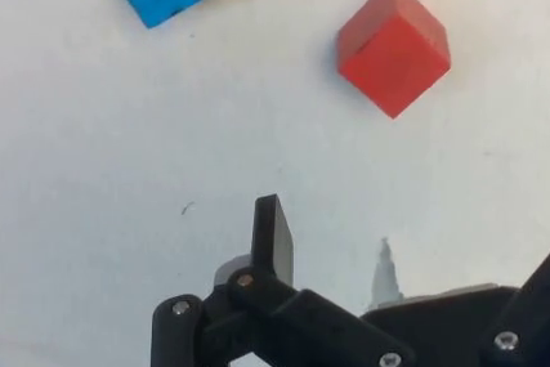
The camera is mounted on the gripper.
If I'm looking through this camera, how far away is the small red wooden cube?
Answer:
0.452 meters
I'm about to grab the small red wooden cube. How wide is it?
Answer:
0.064 meters
